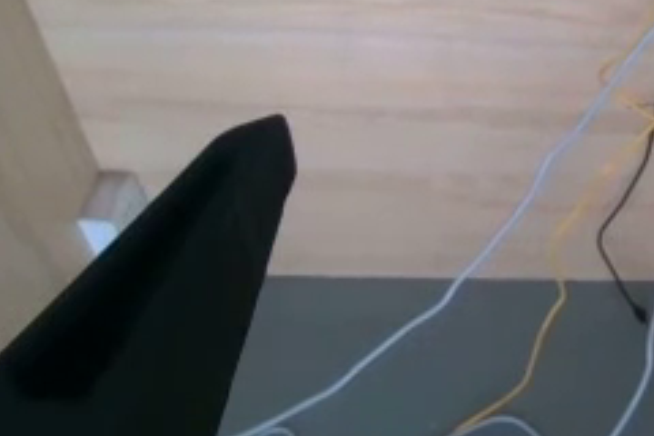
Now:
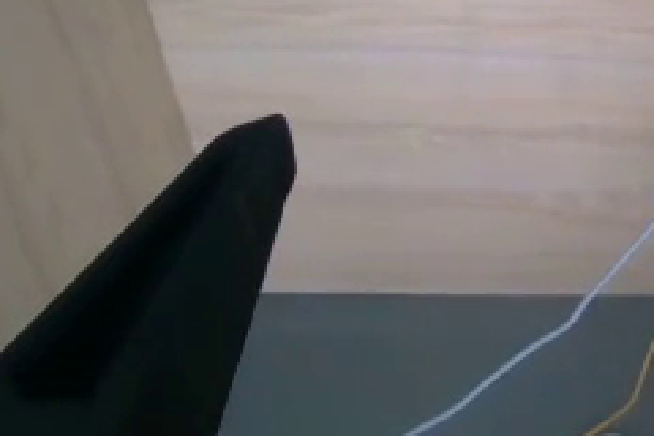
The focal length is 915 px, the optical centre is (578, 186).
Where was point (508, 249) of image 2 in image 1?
[408, 231]
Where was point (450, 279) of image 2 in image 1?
[354, 261]
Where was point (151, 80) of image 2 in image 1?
[24, 57]
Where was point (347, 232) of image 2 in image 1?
hidden
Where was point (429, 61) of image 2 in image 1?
[305, 40]
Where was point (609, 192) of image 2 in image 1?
[501, 174]
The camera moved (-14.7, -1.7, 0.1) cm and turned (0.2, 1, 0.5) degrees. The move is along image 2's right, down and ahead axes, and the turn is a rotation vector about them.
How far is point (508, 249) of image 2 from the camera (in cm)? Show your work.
Match in image 1: (408, 231)
Lens distortion: small
Without the rotation = (408, 231) rotated by (-0.2, -1, -0.5) degrees = (392, 236)
Disparity in x = 392 - 508 = -116 px
Pixels from centre = 392 - 578 = -186 px
Depth = (focal length * move right - pixels from centre * move ahead) / disparity = (915 * (-14.7) - (-186) * 0.1) / (-116) = (-13450.5 - (-18.6)) / (-116) = -13431.9 / (-116) = 115.8 cm
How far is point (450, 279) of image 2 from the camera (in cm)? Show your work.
Match in image 1: (354, 261)
Lens distortion: small
Without the rotation = (354, 261) rotated by (-0.2, -1, -0.5) degrees = (338, 267)
Disparity in x = 338 - 450 = -112 px
Pixels from centre = 338 - 578 = -240 px
Depth = (focal length * move right - pixels from centre * move ahead) / disparity = (915 * (-14.7) - (-240) * 0.1) / (-112) = (-13450.5 - (-24)) / (-112) = -13426.5 / (-112) = 119.9 cm
